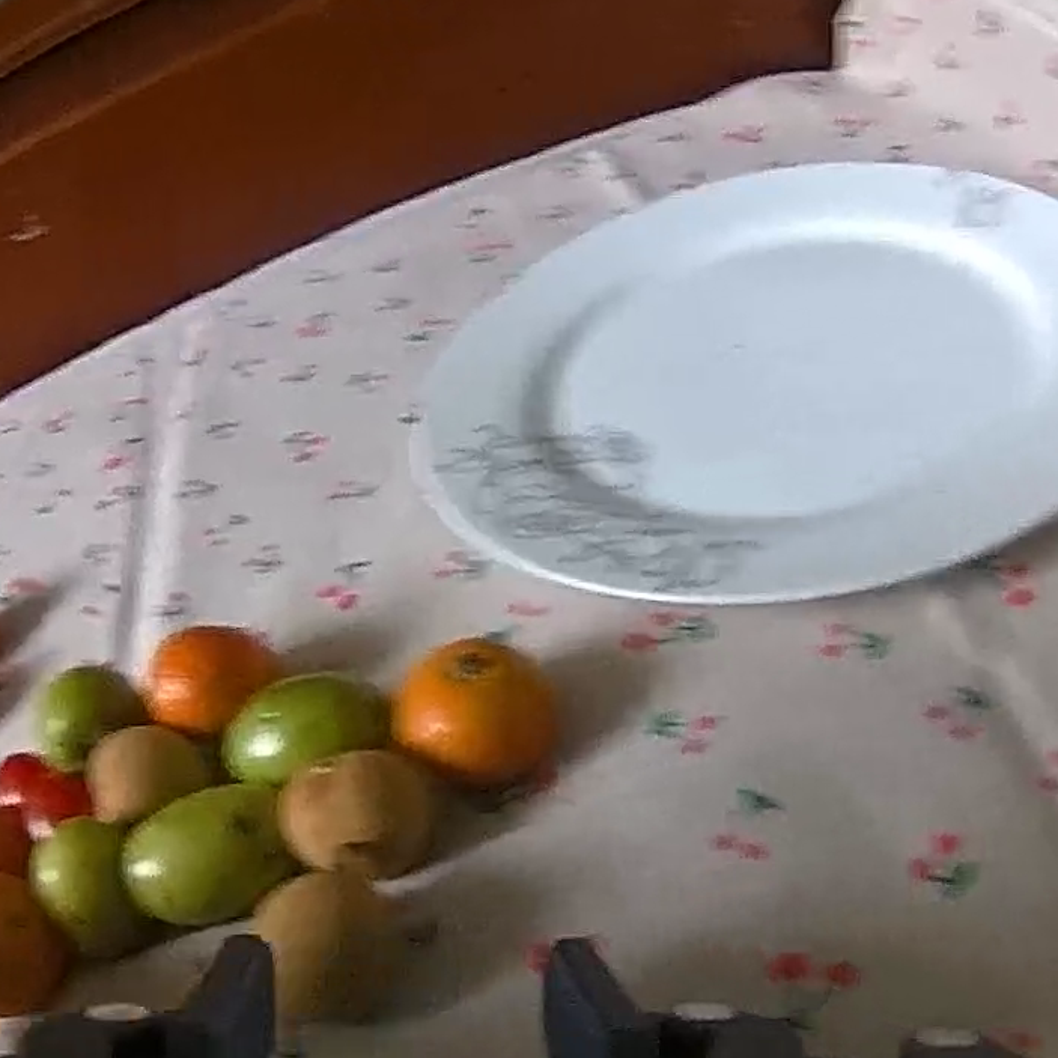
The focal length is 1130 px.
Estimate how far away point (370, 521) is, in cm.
31.5
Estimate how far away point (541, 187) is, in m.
0.419
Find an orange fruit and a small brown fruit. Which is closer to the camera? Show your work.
Orange fruit: at (479, 711), depth ≈ 21.8 cm
Small brown fruit: at (328, 921), depth ≈ 19.6 cm
Depths: 19.6 < 21.8
Closer to the camera: small brown fruit
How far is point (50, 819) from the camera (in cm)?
25.6
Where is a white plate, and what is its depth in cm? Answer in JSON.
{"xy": [813, 378], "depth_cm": 27.3}
